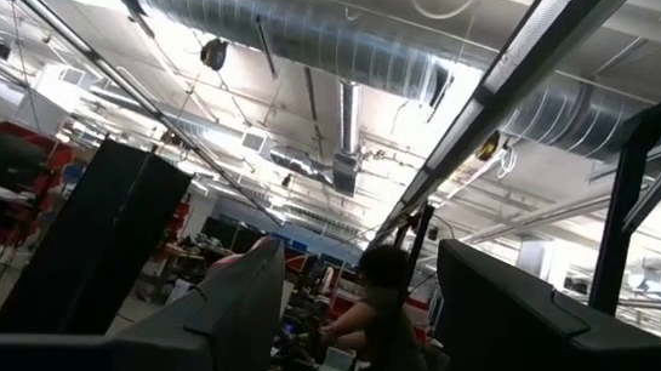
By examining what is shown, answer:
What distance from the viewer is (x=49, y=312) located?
2708 mm

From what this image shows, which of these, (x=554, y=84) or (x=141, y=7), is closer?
(x=554, y=84)

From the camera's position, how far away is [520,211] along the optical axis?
4.785 metres

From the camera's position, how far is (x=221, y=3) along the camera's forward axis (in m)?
2.578

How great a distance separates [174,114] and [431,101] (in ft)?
13.289

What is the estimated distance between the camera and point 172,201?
336.9 cm

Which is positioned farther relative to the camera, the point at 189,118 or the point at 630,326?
the point at 189,118

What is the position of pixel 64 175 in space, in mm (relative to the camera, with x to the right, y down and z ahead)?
(-2869, -110, 4216)

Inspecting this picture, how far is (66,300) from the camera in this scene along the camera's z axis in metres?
2.720

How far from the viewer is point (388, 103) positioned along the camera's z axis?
11.737ft

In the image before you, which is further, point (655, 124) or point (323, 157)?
point (323, 157)

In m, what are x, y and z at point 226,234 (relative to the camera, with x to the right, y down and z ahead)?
(-1.460, 0.690, 5.503)

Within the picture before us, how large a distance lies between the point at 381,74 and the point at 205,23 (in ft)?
4.215

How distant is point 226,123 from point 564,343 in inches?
231.85

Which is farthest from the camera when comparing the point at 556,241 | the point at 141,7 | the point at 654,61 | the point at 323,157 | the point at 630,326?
the point at 323,157

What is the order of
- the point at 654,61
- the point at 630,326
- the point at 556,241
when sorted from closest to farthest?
the point at 630,326
the point at 654,61
the point at 556,241

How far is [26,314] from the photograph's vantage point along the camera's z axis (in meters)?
2.725

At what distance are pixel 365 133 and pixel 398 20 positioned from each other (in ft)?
6.868

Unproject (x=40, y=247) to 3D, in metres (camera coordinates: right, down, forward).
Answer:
(-2.144, 0.463, 2.876)

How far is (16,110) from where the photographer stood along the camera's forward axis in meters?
4.447

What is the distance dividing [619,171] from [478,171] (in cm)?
336.2

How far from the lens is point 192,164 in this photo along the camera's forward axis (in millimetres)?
5662

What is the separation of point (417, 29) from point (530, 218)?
309.2 centimetres
